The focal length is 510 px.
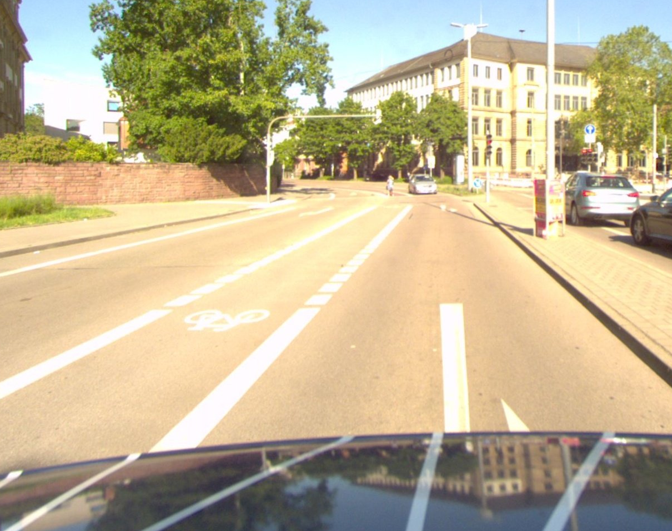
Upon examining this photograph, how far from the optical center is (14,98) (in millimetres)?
53009

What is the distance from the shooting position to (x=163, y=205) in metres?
29.3

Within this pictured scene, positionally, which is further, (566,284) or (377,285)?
(377,285)

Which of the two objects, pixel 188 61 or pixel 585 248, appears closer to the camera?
pixel 585 248

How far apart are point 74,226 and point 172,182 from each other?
13516 millimetres

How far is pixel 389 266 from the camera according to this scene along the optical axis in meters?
9.52

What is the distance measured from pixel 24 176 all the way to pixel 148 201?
582cm

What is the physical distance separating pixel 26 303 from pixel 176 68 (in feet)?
89.9

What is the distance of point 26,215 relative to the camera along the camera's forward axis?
19433 mm

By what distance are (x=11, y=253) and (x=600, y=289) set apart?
12.6 metres

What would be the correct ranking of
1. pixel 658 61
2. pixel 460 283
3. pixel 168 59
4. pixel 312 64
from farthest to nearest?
pixel 658 61 → pixel 312 64 → pixel 168 59 → pixel 460 283

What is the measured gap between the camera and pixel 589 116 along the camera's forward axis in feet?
199

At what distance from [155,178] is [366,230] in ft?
61.3

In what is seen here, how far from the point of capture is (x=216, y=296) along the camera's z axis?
800 cm

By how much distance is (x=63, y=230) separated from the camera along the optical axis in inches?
677

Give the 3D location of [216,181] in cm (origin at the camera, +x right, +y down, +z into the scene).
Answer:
(-732, -559, 3461)

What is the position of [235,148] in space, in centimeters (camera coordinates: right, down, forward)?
(-600, -747, 3293)

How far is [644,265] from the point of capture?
318 inches

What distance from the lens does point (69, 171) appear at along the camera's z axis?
27.3 meters

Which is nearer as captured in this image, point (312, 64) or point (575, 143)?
point (312, 64)

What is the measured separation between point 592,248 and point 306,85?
99.7 feet

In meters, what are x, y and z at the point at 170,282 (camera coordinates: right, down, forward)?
(-2.58, 0.22, 9.26)

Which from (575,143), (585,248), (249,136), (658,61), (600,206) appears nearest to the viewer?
(585,248)
